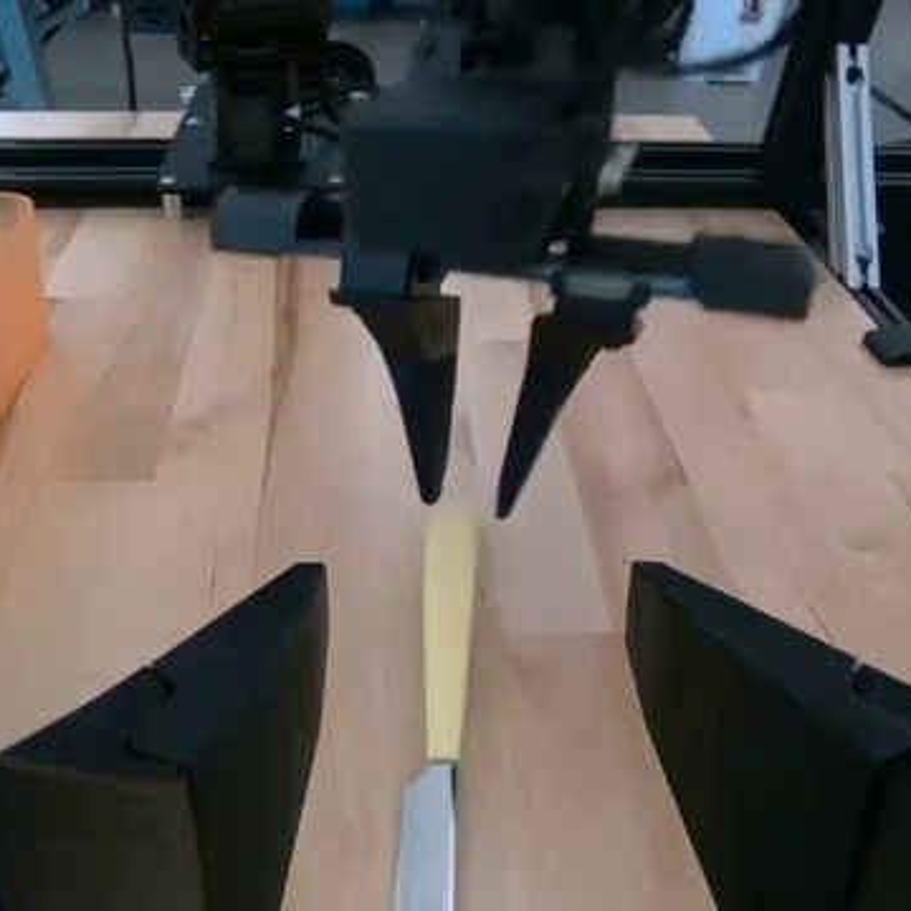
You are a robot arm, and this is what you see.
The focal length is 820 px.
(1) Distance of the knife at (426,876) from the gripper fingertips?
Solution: 151 millimeters
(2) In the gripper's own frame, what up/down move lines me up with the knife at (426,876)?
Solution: 130 millimeters down
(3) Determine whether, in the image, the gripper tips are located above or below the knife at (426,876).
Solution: above
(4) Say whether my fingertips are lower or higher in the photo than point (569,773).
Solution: higher
